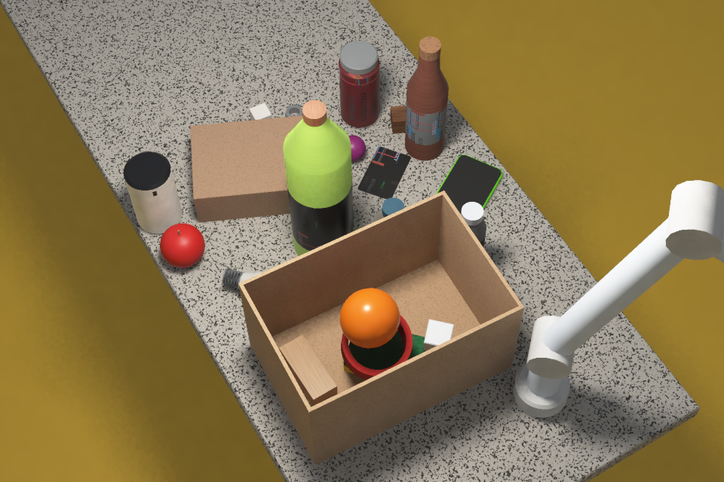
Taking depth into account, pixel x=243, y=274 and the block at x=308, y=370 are 0.2 metres apart.
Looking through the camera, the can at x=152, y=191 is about 1.7 metres away.
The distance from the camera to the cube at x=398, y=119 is 1.9 metres.
